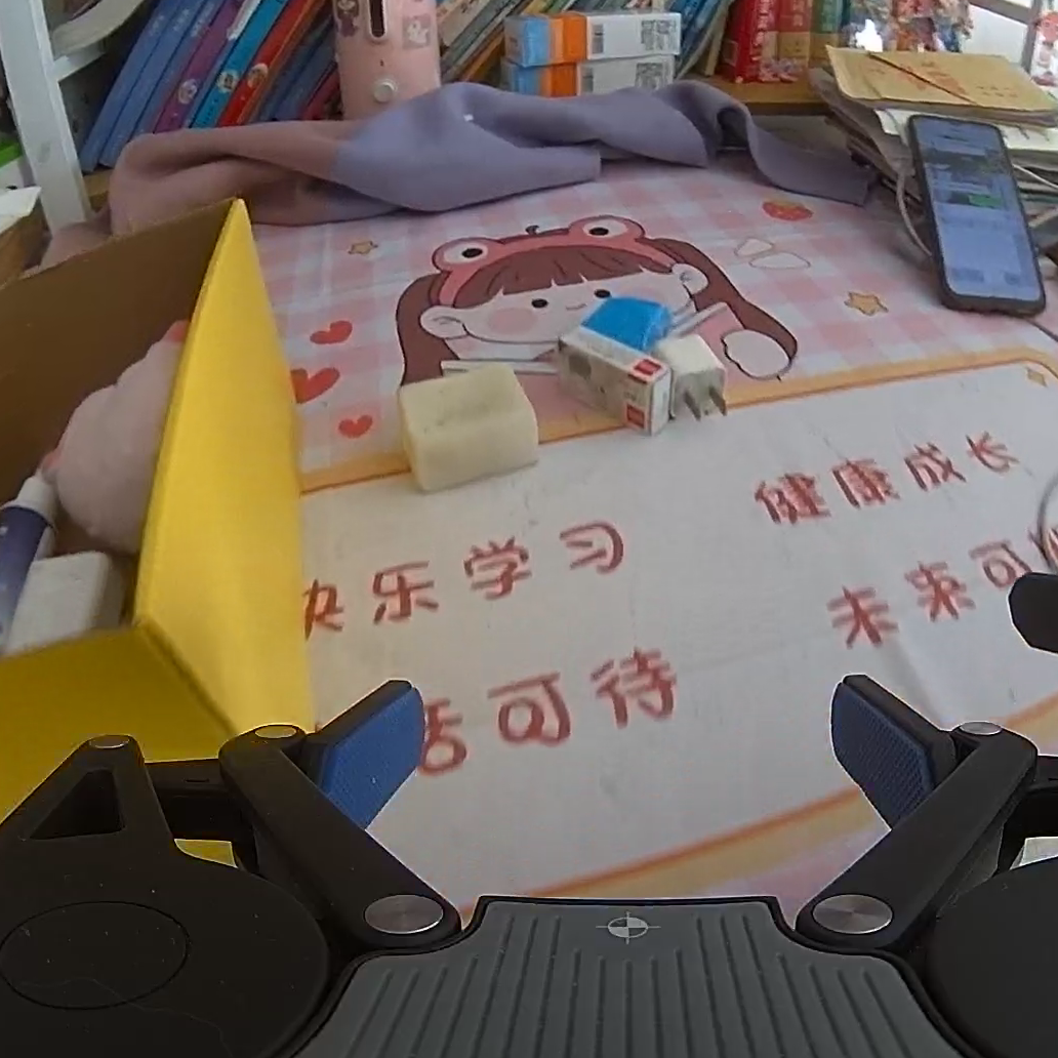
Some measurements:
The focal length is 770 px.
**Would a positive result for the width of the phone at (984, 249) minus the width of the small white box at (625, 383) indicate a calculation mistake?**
No

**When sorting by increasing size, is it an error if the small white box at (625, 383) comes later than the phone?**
Yes

